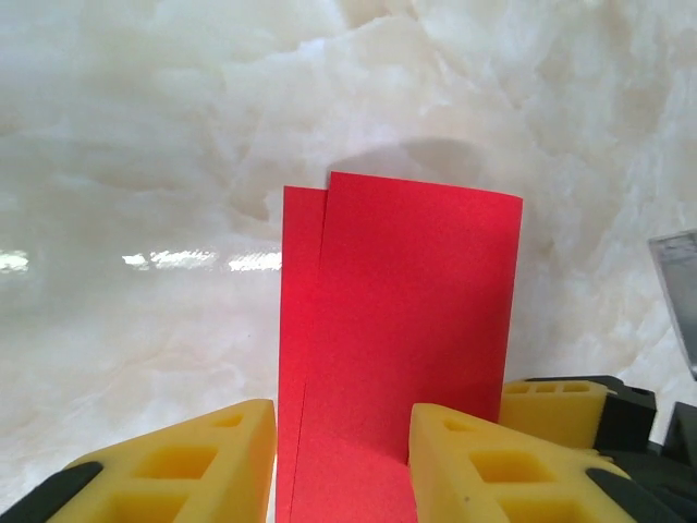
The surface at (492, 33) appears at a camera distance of 18.1 centimeters.
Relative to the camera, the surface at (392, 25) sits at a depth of 15.5 centimeters.
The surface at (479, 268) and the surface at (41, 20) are 14.6 centimeters apart.
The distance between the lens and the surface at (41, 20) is 10.5 centimeters.
